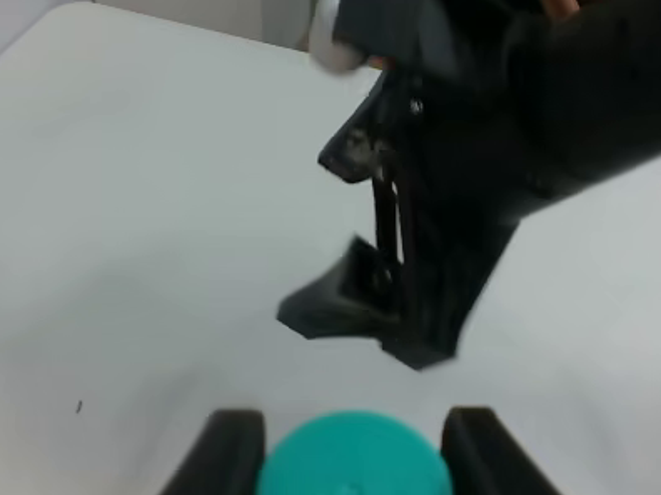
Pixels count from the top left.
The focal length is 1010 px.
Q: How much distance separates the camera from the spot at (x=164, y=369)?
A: 0.53 metres
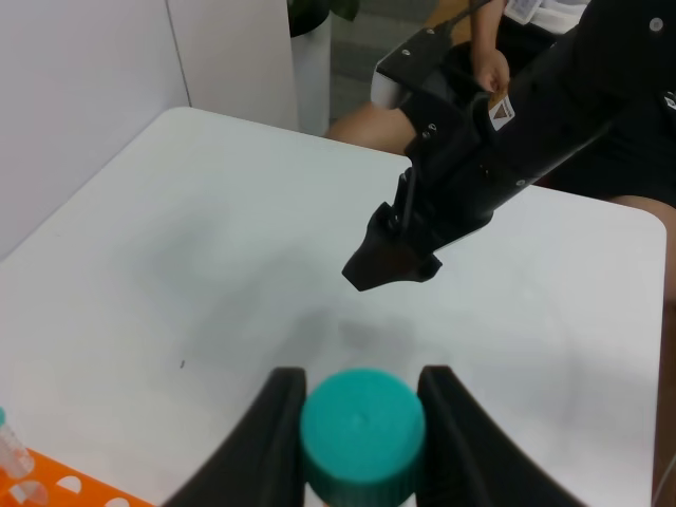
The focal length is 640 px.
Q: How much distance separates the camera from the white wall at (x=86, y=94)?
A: 0.63 metres
